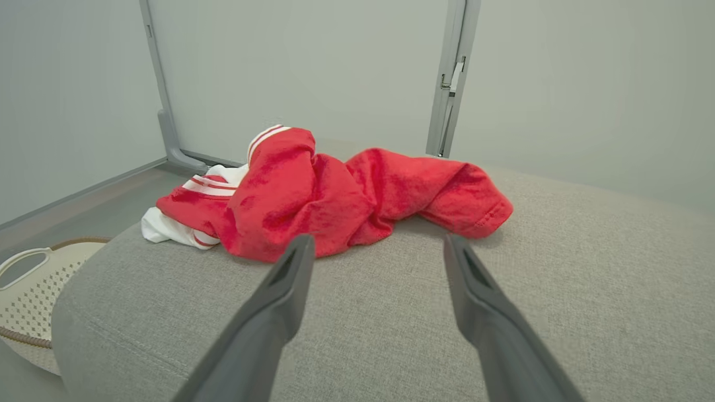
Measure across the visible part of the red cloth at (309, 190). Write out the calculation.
Physical size ~ 31.4 cm
Edge pixels: (158, 207), (484, 172)
Size in the image = sqrt((484 - 158)**2 + (207 - 172)**2) = 328 px
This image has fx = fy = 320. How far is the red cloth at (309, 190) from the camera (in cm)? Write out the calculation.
Distance = focal length * physical size / size in the image = 320 * 31.4 / 328 = 30.6 cm
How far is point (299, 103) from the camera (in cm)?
91.0
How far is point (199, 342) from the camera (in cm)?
25.2
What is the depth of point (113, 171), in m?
0.884
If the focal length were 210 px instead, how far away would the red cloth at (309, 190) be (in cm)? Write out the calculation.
Distance = focal length * physical size / size in the image = 210 * 31.4 / 328 = 20.1 cm
